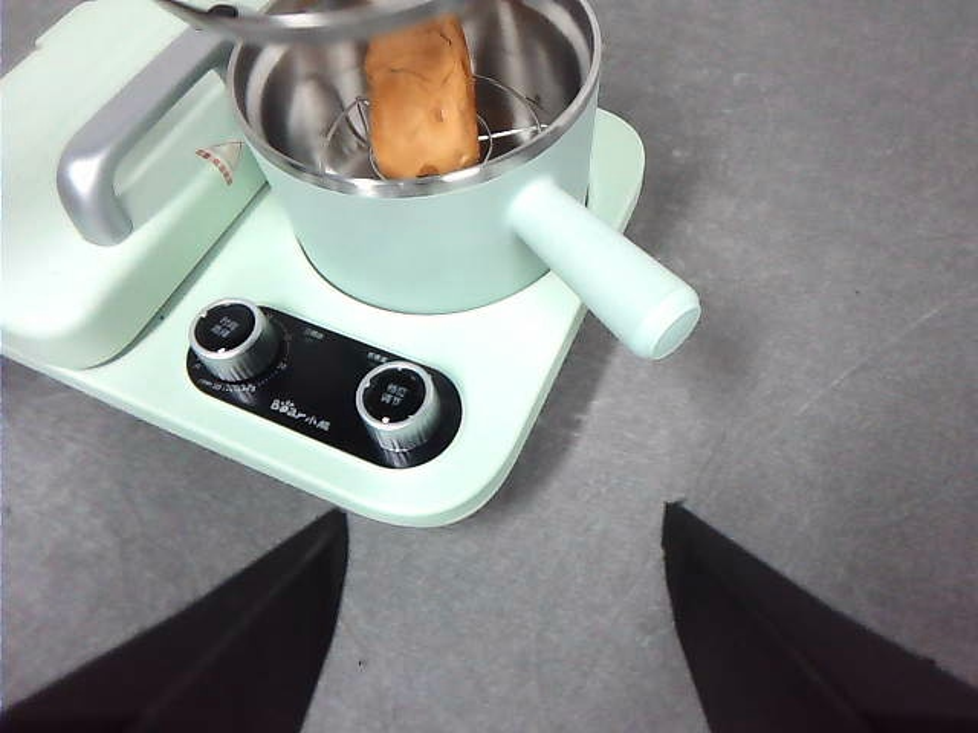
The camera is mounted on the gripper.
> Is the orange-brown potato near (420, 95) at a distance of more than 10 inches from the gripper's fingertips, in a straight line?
Nope.
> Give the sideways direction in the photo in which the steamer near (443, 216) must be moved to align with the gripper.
right
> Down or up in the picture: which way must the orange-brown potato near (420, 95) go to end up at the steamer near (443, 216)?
down
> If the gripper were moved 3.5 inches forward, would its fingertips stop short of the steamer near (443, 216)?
Yep.
